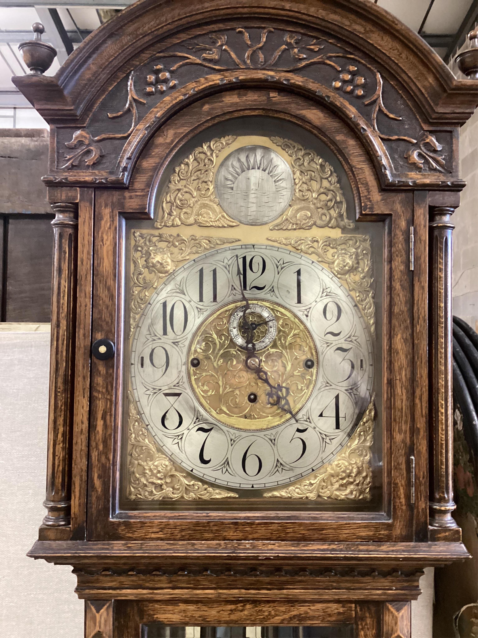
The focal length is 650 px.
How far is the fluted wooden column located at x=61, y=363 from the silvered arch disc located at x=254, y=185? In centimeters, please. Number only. 34.5
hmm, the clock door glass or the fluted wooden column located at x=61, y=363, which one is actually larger clock door glass
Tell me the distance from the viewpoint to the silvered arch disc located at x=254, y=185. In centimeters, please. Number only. 86.3
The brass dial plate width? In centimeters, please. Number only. 17.1
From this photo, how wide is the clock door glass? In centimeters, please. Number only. 33.5
